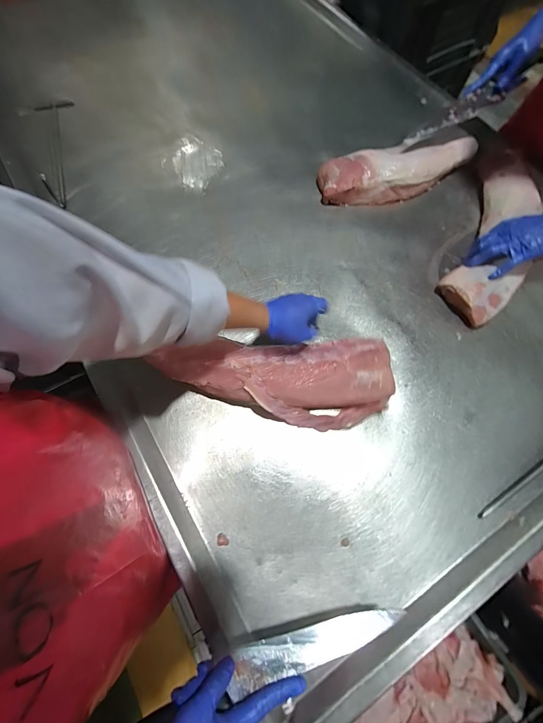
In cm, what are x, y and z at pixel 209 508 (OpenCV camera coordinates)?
(-10.3, 24.4, 52.5)

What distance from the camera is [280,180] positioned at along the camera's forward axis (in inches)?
30.91

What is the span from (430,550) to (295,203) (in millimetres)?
763

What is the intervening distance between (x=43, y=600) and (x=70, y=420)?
16.7 cm

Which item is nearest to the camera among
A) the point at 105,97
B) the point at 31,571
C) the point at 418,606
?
the point at 31,571

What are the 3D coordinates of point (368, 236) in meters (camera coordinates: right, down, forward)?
(0.228, -0.292, 0.738)

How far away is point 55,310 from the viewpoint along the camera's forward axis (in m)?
0.270

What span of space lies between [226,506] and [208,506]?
30 mm

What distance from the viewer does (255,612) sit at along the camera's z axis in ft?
1.553

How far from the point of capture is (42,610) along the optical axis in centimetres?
22.9

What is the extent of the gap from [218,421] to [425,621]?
433mm

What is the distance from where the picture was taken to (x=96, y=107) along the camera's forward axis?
0.864 meters

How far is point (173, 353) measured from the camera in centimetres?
54.3

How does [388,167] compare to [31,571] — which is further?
[388,167]

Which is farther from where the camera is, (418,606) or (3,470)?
(418,606)

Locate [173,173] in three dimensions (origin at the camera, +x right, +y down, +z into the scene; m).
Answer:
(-0.250, -0.477, 0.803)

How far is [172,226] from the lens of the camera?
74.6cm

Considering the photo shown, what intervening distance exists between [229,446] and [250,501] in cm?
9.7

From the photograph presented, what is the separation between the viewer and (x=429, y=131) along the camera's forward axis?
0.717 m

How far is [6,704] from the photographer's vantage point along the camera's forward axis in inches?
7.63

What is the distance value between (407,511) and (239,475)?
0.288m

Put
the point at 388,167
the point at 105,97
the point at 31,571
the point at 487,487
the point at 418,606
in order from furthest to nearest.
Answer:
the point at 105,97 → the point at 388,167 → the point at 487,487 → the point at 418,606 → the point at 31,571

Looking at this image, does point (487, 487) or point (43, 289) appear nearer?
point (43, 289)
